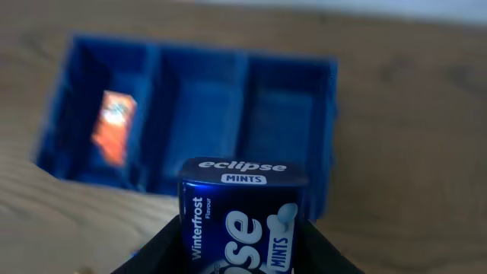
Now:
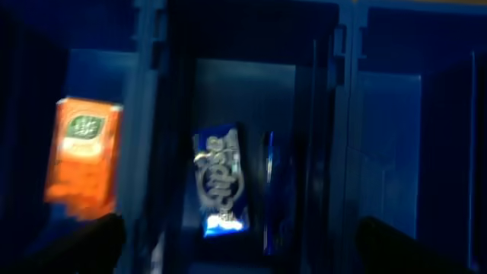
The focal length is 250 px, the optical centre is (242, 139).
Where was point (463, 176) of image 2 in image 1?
[314, 146]
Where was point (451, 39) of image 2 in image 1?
[302, 72]
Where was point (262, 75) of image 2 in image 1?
[218, 90]
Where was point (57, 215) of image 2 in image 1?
[93, 160]
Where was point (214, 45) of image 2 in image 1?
[188, 71]
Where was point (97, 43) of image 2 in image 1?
[128, 68]
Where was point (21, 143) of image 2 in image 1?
[83, 115]
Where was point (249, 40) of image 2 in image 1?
[205, 69]
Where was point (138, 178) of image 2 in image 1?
[137, 125]
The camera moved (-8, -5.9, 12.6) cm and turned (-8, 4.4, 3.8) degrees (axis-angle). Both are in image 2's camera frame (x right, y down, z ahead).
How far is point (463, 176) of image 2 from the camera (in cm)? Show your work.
In image 1: (314, 146)
Lens distortion: small
Without the rotation = (314, 146) rotated by (8, -4.4, -3.8) degrees = (293, 107)
Shift in x = 293 - 463 = -170 px
Pixels from centre = 293 - 242 = 51 px
Depth = (focal length * move right - pixels from centre * move ahead) / shift = (250 * (-8) - 51 * 12.6) / (-170) = (-2000 - 642.6) / (-170) = -2642.6 / (-170) = 15.5 cm
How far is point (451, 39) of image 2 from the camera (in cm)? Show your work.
In image 1: (302, 72)
Lens distortion: small
Without the rotation = (302, 72) rotated by (8, -4.4, -3.8) degrees = (279, 31)
Shift in x = 279 - 451 = -172 px
Pixels from centre = 279 - 242 = 37 px
Depth = (focal length * move right - pixels from centre * move ahead) / shift = (250 * (-8) - 37 * 12.6) / (-172) = (-2000 - 466.2) / (-172) = -2466.2 / (-172) = 14.3 cm
